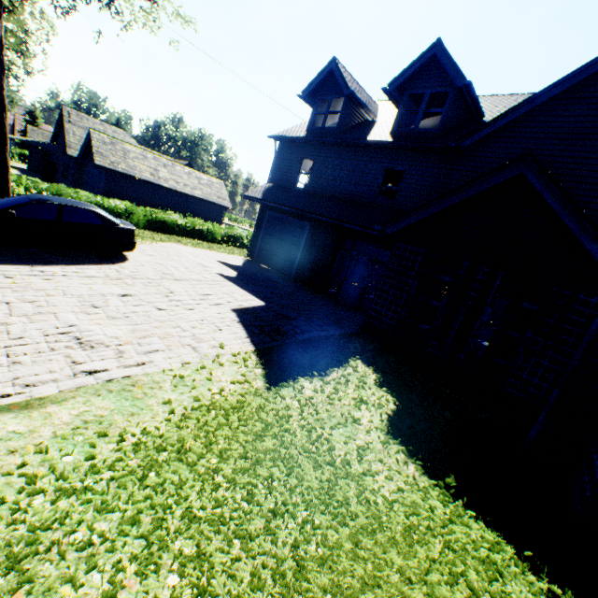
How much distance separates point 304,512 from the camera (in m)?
3.54

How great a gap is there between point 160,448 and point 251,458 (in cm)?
117

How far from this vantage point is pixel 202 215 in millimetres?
27625

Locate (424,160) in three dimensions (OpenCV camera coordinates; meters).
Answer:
(4.77, -5.27, 11.36)

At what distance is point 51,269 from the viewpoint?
26.4ft

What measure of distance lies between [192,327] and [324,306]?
6203 millimetres

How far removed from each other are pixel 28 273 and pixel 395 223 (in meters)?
9.84

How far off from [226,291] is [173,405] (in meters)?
5.47

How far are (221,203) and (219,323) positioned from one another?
78.1 ft

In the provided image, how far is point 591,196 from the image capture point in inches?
326

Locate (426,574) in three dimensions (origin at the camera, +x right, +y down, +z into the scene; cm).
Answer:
(135, 292, 317)

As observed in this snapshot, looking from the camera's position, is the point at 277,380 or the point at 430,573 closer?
the point at 430,573

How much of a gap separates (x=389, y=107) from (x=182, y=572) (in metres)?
20.0

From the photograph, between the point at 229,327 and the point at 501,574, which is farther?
the point at 229,327

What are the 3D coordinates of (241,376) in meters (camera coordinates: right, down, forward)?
(-1.10, 1.48, 5.74)

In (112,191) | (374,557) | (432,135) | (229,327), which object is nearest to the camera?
(374,557)

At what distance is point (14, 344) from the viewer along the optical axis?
484cm

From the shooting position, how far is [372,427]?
17.3ft

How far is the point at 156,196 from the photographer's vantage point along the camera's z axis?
24344 mm

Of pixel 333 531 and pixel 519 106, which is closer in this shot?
pixel 333 531

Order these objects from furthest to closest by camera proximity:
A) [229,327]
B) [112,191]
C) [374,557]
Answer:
[112,191], [229,327], [374,557]

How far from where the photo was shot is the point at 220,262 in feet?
46.0

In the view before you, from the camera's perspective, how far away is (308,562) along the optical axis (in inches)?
116
